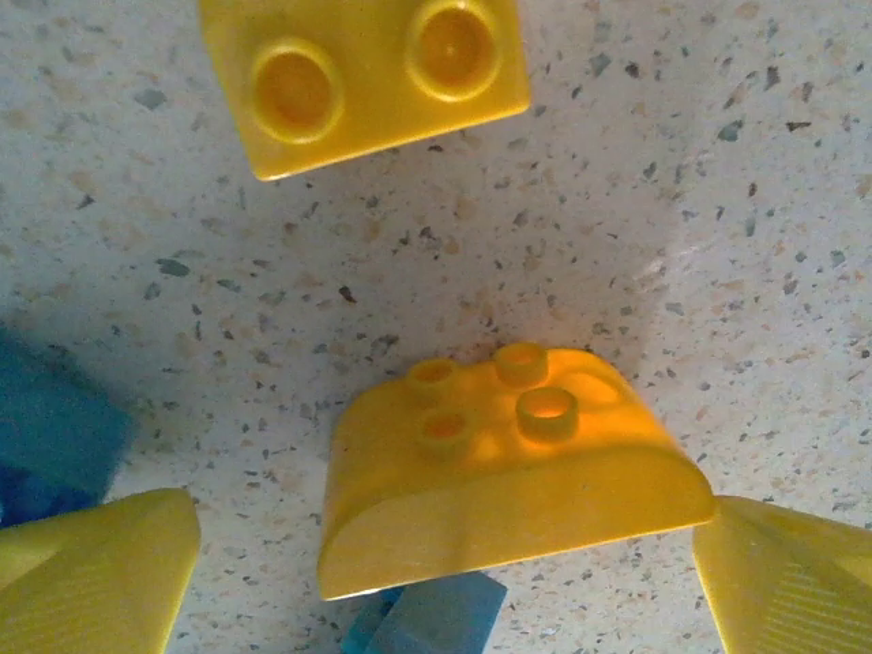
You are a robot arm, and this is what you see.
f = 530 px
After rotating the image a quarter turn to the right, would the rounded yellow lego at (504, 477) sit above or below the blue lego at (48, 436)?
below
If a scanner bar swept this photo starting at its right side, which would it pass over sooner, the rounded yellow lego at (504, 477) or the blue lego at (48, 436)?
the rounded yellow lego
